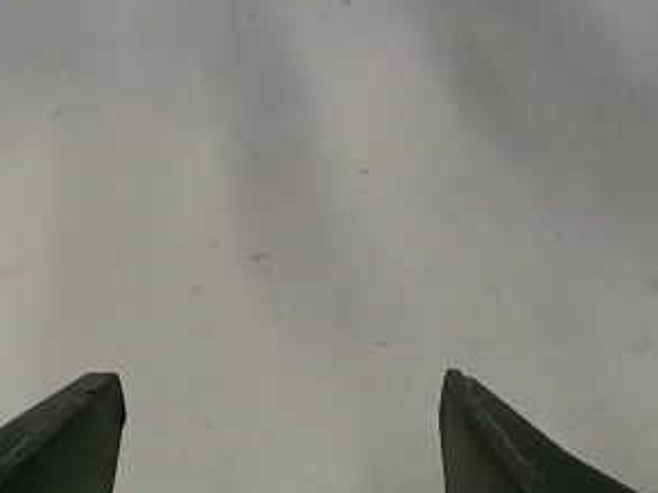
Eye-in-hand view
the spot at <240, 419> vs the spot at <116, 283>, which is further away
the spot at <116, 283>
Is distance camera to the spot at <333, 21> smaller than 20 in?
yes
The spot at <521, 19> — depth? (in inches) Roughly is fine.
13 in
